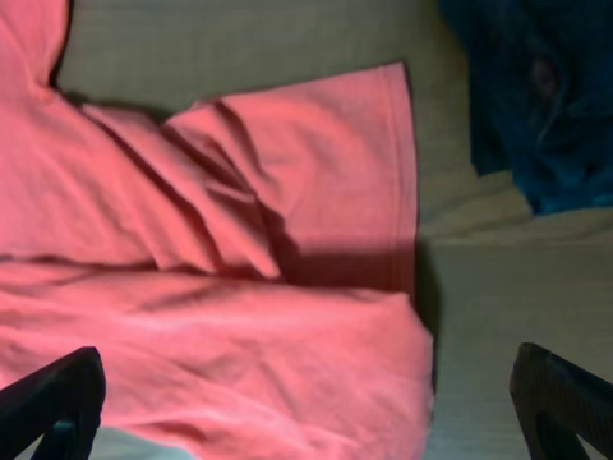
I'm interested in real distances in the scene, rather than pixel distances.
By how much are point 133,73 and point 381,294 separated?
281mm

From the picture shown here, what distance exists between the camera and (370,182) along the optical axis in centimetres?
31.4

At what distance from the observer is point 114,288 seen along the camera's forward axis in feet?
1.164

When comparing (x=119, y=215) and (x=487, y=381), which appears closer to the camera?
(x=487, y=381)

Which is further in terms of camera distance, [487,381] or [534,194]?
[487,381]

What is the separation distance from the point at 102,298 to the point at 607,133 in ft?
1.234

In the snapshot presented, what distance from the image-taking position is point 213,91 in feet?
1.122

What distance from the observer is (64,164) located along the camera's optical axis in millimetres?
372

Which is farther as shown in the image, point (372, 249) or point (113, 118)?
point (113, 118)

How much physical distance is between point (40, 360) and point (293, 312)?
25.2cm

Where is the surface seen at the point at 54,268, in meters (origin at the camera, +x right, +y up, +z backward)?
(-0.229, -0.035, -0.372)

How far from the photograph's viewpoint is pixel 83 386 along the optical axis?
0.087m

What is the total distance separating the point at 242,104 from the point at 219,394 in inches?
9.32

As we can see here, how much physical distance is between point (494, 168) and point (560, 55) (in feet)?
0.350

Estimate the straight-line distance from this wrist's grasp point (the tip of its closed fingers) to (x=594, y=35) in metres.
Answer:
0.187

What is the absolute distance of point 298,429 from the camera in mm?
309

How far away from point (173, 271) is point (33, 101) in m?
0.213

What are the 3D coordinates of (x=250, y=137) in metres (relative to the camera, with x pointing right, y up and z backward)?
(-0.045, 0.075, -0.335)

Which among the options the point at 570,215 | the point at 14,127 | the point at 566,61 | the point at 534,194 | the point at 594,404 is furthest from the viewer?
the point at 14,127

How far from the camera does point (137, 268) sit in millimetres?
355

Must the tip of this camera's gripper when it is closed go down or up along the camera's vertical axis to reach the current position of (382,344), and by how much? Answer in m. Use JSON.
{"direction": "down", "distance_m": 0.043}

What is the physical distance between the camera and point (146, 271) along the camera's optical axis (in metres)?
0.348

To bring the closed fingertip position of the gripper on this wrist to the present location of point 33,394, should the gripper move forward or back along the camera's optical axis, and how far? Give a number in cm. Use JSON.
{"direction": "back", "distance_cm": 2.4}

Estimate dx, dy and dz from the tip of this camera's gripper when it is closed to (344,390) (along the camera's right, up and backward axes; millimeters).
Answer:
(28, -81, -203)

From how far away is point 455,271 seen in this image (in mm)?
304

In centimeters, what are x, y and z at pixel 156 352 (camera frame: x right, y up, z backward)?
(-12.8, -10.4, -35.1)

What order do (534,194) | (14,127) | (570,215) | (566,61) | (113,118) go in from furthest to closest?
(14,127)
(113,118)
(570,215)
(534,194)
(566,61)
